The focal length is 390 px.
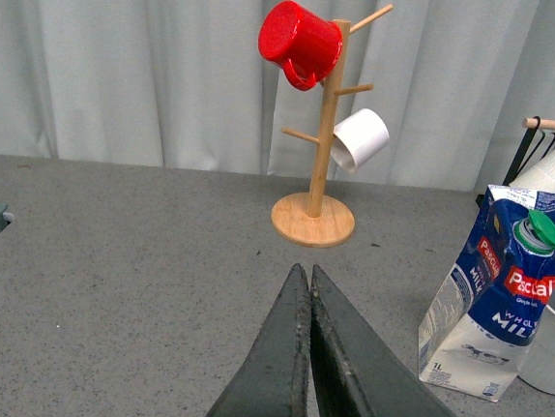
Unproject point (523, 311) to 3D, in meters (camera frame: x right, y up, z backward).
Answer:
(0.183, -0.076, -0.291)

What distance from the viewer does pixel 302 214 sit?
0.604 metres

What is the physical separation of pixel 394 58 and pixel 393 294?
356 mm

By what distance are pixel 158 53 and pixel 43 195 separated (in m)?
0.298

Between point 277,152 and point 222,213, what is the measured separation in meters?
0.163

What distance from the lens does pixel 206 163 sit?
2.366 feet

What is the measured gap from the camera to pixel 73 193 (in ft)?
2.047

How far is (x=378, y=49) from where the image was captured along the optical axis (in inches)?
22.92

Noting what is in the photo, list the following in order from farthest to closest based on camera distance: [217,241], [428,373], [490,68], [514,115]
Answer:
[514,115] → [490,68] → [217,241] → [428,373]

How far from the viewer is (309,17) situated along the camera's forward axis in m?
0.409

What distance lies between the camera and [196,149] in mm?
709

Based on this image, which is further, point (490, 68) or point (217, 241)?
point (490, 68)

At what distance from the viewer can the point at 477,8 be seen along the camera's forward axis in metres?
0.566

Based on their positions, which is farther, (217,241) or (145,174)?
(145,174)

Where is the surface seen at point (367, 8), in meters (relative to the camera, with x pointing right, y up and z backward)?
(0.136, 0.300, -0.579)

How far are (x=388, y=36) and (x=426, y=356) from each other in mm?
444

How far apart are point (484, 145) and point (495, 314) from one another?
469 mm

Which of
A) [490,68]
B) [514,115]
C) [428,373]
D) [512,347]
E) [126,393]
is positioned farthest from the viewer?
[514,115]

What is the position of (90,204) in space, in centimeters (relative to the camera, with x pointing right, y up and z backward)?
(-29.7, 0.6, -60.2)

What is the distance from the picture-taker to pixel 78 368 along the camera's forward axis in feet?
1.220

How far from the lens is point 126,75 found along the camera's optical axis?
0.631 m

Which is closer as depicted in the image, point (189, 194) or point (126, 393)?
point (126, 393)

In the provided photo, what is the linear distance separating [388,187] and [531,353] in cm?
38.9
